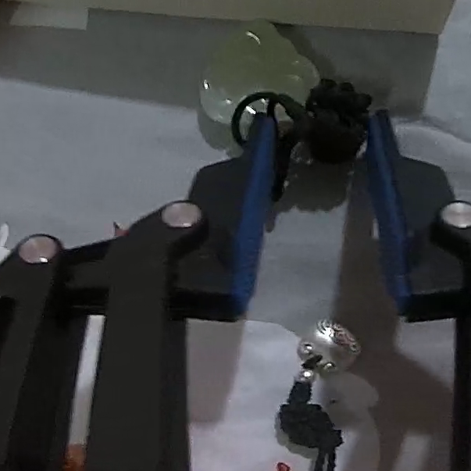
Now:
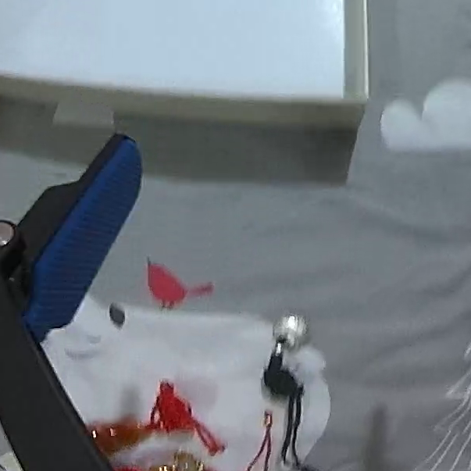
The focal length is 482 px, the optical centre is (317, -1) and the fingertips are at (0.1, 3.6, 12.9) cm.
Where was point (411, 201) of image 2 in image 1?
out of view
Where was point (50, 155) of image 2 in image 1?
[26, 70]
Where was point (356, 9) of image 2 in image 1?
out of view
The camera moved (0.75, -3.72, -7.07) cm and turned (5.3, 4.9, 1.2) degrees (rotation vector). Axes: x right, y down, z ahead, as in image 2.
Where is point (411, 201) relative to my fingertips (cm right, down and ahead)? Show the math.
Match in image 1: out of view, so can't triangulate
Depth ≈ 20.0 cm
Right of the camera ≈ 4.2 cm
Down from the camera ≈ 9.1 cm
From the fingertips = (right, down, depth) - fingertips = (4.2, 9.1, 20.0) - (0.1, 3.6, 12.9) = (4.1, 5.5, 7.1) cm
Between the fingers? no
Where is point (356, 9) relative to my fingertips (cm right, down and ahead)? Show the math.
Match in image 1: out of view, so can't triangulate
Depth ≈ 24.5 cm
Right of the camera = (x - centre x) × depth / focal length = (356 - 317) × 24.5 / 482 = 2.0 cm
Down from the camera = (y - centre y) × depth / focal length = (9 - (-1)) × 24.5 / 482 = 0.5 cm
From the fingertips = (right, down, depth) - fingertips = (2.0, 0.5, 24.5) - (0.1, 3.6, 12.9) = (1.9, -3.1, 11.6) cm
Between the fingers? no
